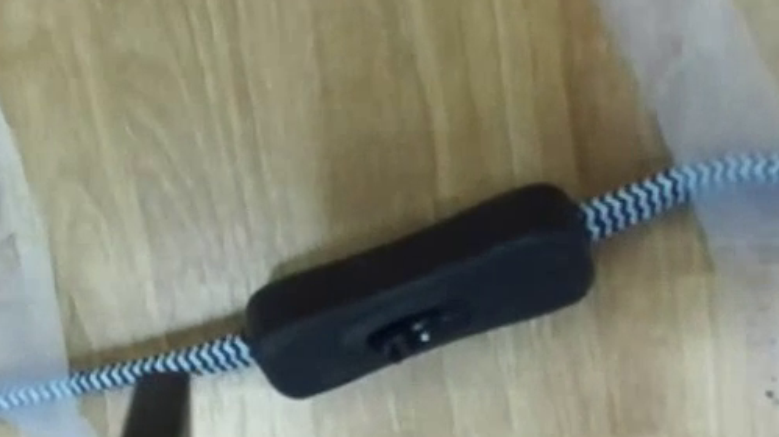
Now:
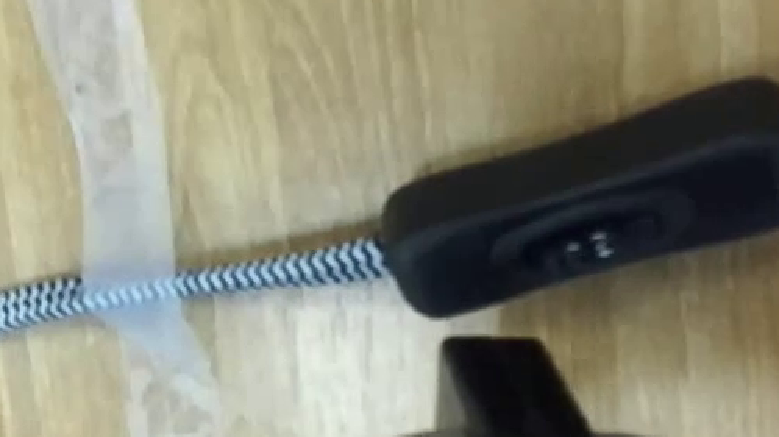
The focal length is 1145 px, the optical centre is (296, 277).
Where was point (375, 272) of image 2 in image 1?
[244, 362]
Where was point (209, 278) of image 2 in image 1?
[100, 377]
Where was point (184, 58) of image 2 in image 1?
[62, 185]
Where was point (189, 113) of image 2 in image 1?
[70, 232]
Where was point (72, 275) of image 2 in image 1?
out of view
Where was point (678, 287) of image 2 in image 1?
[497, 353]
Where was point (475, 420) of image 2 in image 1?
on the gripper
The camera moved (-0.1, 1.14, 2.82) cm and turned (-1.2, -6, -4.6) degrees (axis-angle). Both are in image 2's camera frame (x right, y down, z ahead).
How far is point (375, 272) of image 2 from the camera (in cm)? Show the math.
Match in image 1: (244, 362)
Lens distortion: small
With the camera's turn undone = (244, 362) rotated by (1.2, 6, 4.6) degrees = (358, 338)
Parallax in y = 338 - 272 = 66 px
Pixels from centre = 338 - 277 = 61 px
Depth = (focal length * move down - pixels from centre * move ahead) / parallax = (1145 * 1.14 - 61 * 2.82) / 66 = (1305.3 - 172.02) / 66 = 1133.28 / 66 = 17.2 cm
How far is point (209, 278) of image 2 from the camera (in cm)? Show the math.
Match in image 1: (100, 377)
Lens distortion: small
With the camera's turn undone = (100, 377) rotated by (1.2, 6, 4.6) degrees = (215, 341)
Parallax in y = 341 - 278 = 63 px
Pixels from centre = 341 - 277 = 64 px
Depth = (focal length * move down - pixels from centre * move ahead) / parallax = (1145 * 1.14 - 64 * 2.82) / 63 = (1305.3 - 180.48) / 63 = 1124.82 / 63 = 17.9 cm
